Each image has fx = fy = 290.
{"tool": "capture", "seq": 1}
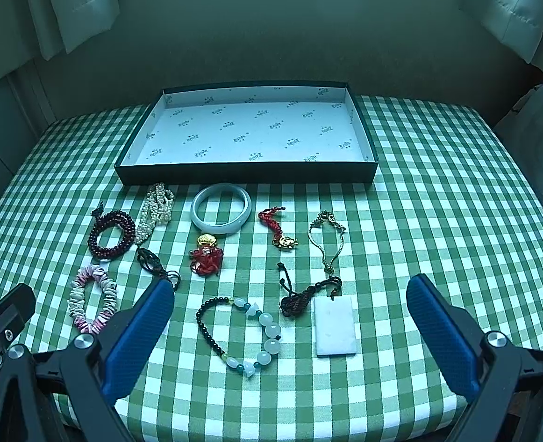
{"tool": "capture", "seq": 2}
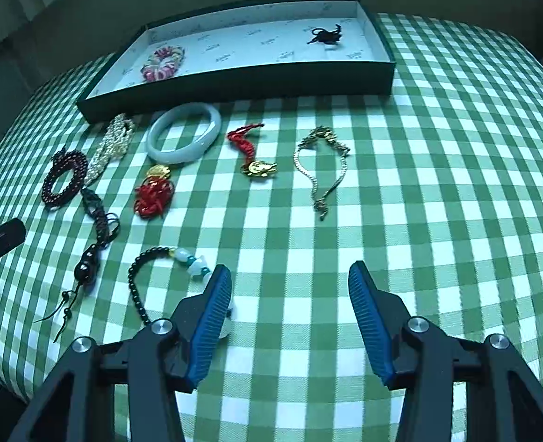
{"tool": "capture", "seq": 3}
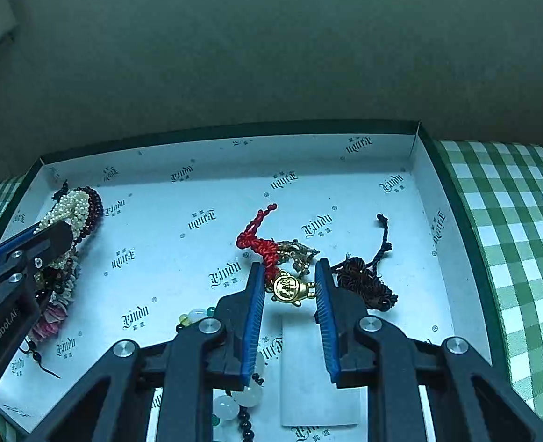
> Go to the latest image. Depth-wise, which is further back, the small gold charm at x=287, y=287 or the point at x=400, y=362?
small gold charm at x=287, y=287
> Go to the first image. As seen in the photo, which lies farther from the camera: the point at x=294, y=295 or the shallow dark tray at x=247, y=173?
shallow dark tray at x=247, y=173
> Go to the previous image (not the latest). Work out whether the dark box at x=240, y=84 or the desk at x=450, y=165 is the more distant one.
dark box
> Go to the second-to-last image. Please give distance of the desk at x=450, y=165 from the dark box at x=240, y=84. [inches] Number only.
7.3
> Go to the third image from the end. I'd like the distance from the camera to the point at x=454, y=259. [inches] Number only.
10.6
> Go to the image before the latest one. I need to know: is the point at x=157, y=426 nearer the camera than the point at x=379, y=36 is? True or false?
True
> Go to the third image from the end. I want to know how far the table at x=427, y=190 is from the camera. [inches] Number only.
13.1
